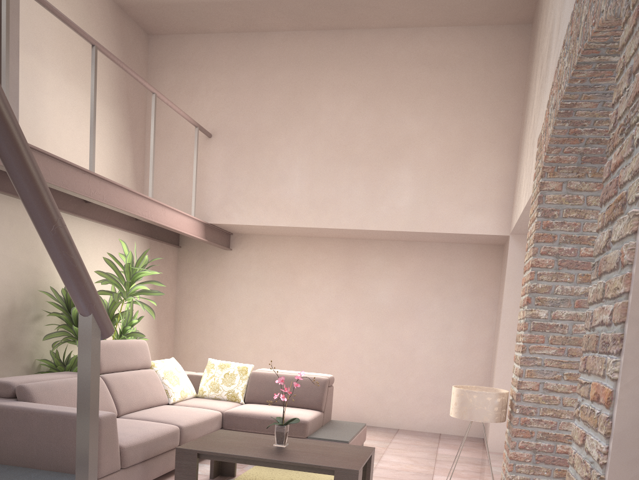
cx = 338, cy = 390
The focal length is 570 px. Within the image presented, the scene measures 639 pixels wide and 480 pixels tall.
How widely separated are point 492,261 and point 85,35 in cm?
445

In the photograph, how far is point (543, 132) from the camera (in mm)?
3596

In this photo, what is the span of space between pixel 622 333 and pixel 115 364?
3951mm

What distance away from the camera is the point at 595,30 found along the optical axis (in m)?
2.24

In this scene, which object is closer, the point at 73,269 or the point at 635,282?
the point at 73,269

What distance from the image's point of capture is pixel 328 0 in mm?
5394

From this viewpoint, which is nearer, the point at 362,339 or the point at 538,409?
the point at 538,409

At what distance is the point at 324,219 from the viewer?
20.2 ft

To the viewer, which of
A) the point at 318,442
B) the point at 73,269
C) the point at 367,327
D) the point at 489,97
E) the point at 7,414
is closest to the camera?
the point at 73,269

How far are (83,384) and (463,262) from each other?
5.94 m

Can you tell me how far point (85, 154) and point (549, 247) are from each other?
14.7 ft

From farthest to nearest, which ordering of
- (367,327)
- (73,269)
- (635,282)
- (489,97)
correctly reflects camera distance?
(367,327) > (489,97) > (635,282) > (73,269)

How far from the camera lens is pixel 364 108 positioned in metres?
5.95

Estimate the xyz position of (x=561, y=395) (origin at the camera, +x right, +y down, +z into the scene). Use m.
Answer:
(1.43, 0.03, 3.63)

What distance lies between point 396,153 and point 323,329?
2.16 metres

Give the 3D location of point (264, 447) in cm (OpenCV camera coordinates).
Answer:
(-50, 38, 384)

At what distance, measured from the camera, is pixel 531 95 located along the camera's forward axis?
485 cm

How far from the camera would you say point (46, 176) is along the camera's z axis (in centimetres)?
393

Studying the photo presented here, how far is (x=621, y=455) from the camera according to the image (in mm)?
1501

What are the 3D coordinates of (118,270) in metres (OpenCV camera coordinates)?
(-2.02, -1.11, 5.19)

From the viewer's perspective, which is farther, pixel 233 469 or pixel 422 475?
pixel 422 475

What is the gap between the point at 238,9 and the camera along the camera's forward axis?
566cm

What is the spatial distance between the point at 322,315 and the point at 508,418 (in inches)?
136
